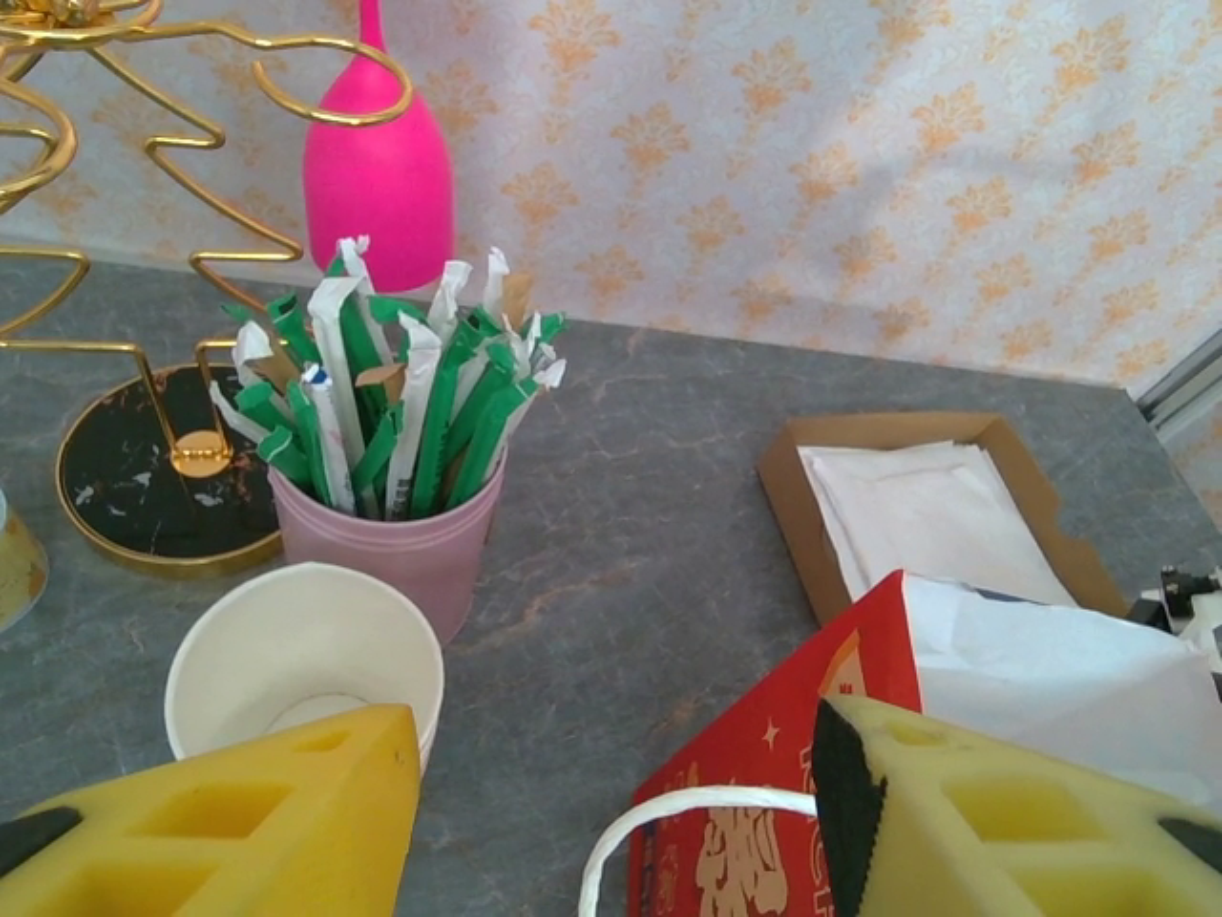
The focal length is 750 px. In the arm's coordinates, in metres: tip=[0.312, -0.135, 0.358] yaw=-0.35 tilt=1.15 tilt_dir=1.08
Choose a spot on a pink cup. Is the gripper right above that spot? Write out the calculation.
Pink cup: pixel (392, 545)
Where the gripper would land: below the picture
Offset right in the picture ~ -0.040 m
Offset up in the picture ~ 0.145 m
Picture right, in the arm's axes = (cos(yaw), sin(yaw)) = (cos(-0.35), sin(-0.35)) = (0.939, -0.343)
Picture up, in the arm's axes = (-sin(yaw), cos(yaw)) = (0.343, 0.939)
Move = offset right * picture right + offset up * picture up = -0.040 * (0.939, -0.343) + 0.145 * (0.343, 0.939) = (0.012, 0.150) m
Target = tip + move = (0.312, -0.135) + (0.012, 0.150) = (0.324, 0.015) m
Length of the move = sqrt(0.012**2 + 0.150**2) = 0.150 m
Lined up (within 0.02 m)? 0.150 >= 0.02, so no
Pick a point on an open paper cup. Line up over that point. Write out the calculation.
Open paper cup: pixel (304, 669)
Where the gripper would land: below the picture
Offset right in the picture ~ -0.067 m
Offset up in the picture ~ 0.099 m
Picture right, in the arm's axes = (cos(yaw), sin(yaw)) = (cos(-0.35), sin(-0.35)) = (0.939, -0.343)
Picture up, in the arm's axes = (-sin(yaw), cos(yaw)) = (0.343, 0.939)
Move = offset right * picture right + offset up * picture up = -0.067 * (0.939, -0.343) + 0.099 * (0.343, 0.939) = (-0.029, 0.116) m
Target = tip + move = (0.312, -0.135) + (-0.029, 0.116) = (0.283, -0.019) m
Length of the move = sqrt((-0.029)**2 + 0.116**2) = 0.120 m
Lined up before moving (within 0.02 m)? 0.120 >= 0.02, so no
